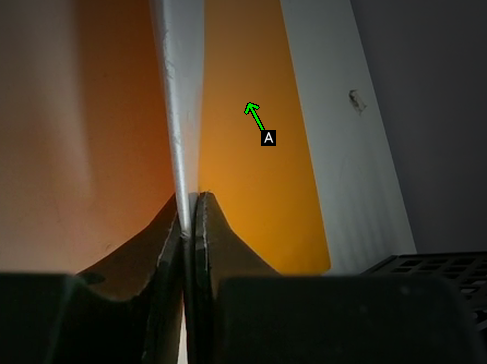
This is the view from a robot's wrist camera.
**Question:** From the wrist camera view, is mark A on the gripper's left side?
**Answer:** nope

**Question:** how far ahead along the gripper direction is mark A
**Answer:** roughly 129 millimetres

